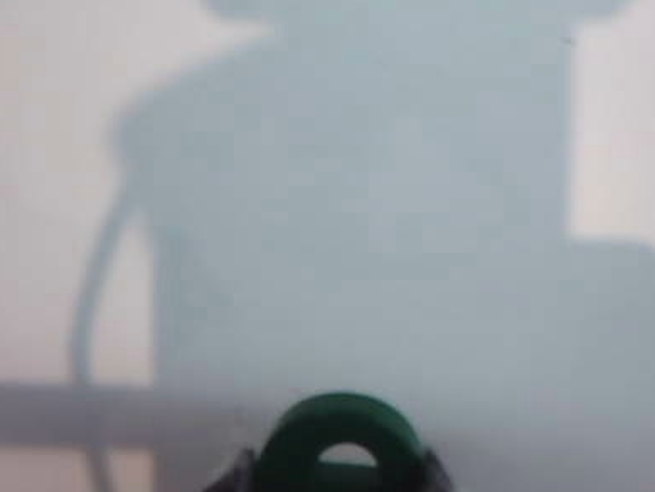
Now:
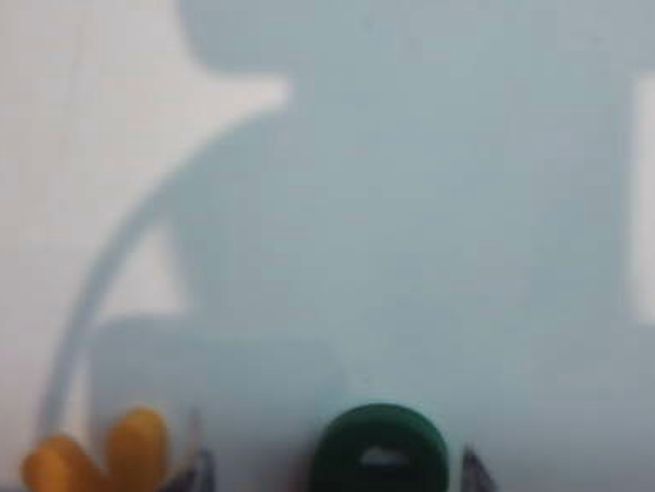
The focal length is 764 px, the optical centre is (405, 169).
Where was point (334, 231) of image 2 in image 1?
out of view
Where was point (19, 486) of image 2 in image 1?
out of view
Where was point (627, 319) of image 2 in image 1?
out of view
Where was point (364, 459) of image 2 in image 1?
moved
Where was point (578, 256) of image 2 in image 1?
out of view
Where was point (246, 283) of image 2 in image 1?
out of view
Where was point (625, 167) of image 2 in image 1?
out of view
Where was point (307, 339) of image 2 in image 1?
out of view
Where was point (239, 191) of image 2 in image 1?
out of view
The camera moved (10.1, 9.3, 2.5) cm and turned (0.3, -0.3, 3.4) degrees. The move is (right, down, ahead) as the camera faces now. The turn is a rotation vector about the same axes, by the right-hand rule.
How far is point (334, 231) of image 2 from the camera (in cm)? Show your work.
Match in image 1: out of view, so can't triangulate
Depth ~ 12.0 cm
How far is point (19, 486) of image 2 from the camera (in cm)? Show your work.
Match in image 1: out of view, so can't triangulate
Depth ~ 12.5 cm
